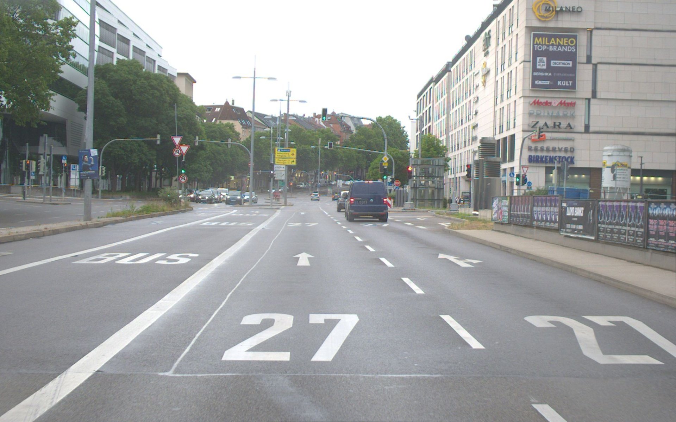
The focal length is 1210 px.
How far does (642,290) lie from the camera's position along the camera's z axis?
18.0 meters

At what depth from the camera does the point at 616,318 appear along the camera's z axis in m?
14.8

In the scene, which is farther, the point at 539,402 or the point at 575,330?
the point at 575,330

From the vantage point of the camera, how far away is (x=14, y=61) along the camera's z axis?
66922mm

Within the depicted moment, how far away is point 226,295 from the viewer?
1696cm

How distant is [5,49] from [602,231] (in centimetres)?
4250

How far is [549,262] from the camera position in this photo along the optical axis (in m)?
25.4

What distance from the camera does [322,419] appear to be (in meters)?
8.11

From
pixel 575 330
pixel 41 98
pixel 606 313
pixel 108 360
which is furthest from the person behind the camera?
pixel 41 98

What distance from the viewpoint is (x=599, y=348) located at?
11975 millimetres

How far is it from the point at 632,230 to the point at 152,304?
11961 millimetres

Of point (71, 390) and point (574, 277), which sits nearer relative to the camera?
point (71, 390)

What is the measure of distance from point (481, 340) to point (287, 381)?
3.32 meters

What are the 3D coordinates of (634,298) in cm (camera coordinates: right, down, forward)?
(435, 133, 1759)

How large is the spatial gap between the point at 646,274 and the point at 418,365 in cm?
1091

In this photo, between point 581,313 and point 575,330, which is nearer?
point 575,330

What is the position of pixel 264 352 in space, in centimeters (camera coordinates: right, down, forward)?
(-66, 135, 1119)

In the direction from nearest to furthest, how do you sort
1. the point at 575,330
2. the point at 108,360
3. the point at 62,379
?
the point at 62,379 → the point at 108,360 → the point at 575,330

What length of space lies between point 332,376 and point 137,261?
15012mm

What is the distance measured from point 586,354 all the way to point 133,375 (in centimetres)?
434

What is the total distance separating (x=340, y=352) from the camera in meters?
11.3

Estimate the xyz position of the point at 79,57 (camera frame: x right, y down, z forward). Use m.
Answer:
(-16.82, -9.79, 79.30)

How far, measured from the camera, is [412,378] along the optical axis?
9.85 metres
